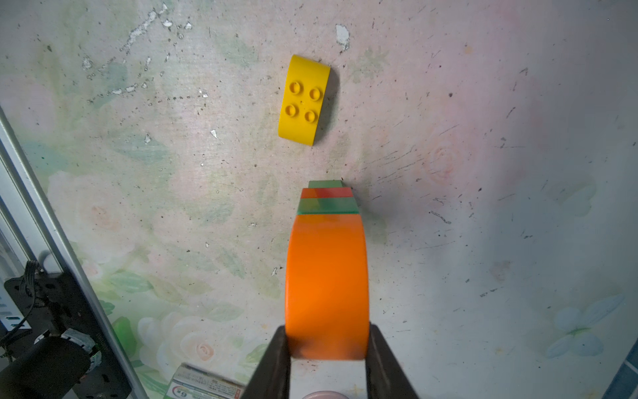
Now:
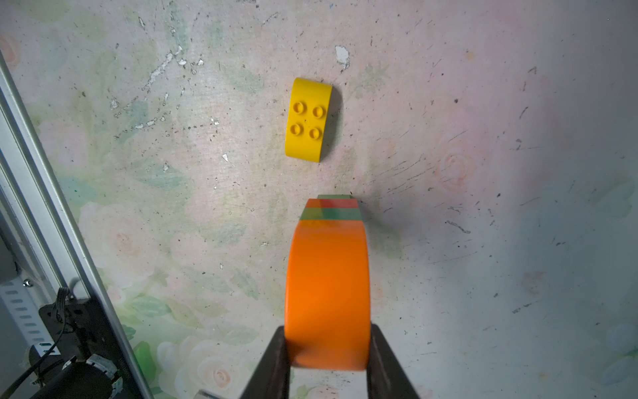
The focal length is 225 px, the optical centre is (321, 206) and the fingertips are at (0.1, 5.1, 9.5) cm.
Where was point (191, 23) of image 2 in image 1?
out of view
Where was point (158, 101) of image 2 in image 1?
[139, 65]
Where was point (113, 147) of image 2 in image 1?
[87, 112]
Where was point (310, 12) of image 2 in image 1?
out of view
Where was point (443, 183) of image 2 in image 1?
[431, 174]
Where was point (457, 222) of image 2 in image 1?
[439, 212]
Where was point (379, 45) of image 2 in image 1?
[381, 28]
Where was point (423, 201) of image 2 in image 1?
[410, 191]
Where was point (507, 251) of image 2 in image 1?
[482, 241]
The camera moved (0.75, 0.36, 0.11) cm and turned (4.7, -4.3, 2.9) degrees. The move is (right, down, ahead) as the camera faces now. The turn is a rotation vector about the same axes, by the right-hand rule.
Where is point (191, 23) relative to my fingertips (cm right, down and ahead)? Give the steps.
Same point in image 1: out of view, so can't triangulate
Estimated depth ≈ 19.1 cm
Right of the camera ≈ -11.1 cm
Down from the camera ≈ -14.5 cm
From the fingertips = (right, down, depth) − fingertips = (-11.1, -14.5, 19.1) − (0.1, 5.1, 9.5) = (-11.2, -19.6, 9.6) cm
Is that point where the fingertips would close? no
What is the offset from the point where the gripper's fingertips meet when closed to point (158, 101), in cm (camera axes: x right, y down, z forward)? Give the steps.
Same point in image 1: (139, 65)
Lens distortion: small
Without the rotation = (139, 65) rotated by (-4.7, 4.3, -2.9) degrees = (167, 104)
Disparity in x = 167 − 158 = 9 px, too small to triangulate
Estimated depth ≈ 20.9 cm
Right of the camera ≈ -15.2 cm
Down from the camera ≈ -9.1 cm
From the fingertips = (right, down, depth) − fingertips = (-15.2, -9.1, 20.9) − (0.1, 5.1, 9.5) = (-15.3, -14.2, 11.4) cm
Is that point where the fingertips would close? no
